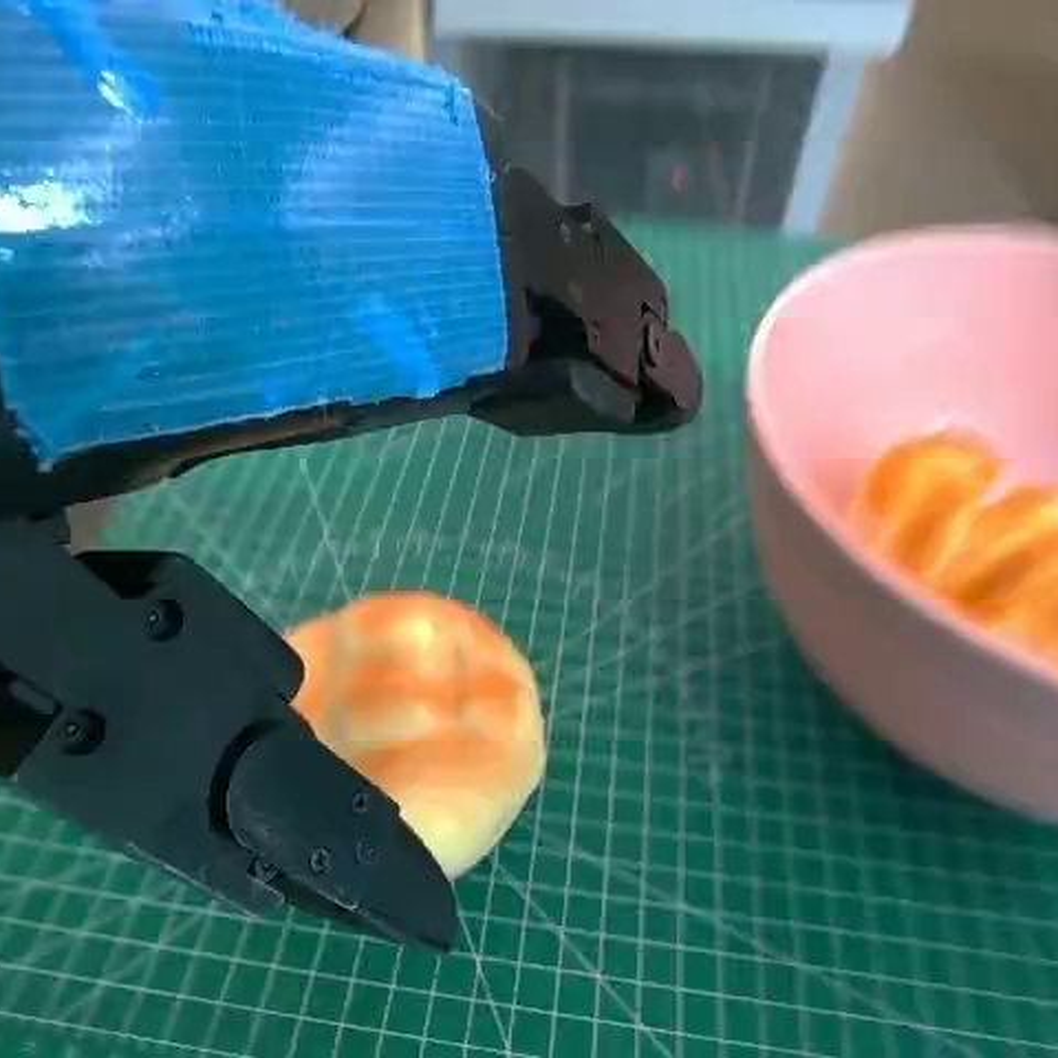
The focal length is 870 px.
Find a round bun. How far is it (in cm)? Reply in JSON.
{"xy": [415, 693], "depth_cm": 20.0}
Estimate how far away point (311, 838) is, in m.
0.095
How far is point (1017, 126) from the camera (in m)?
2.312
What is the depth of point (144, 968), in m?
0.201
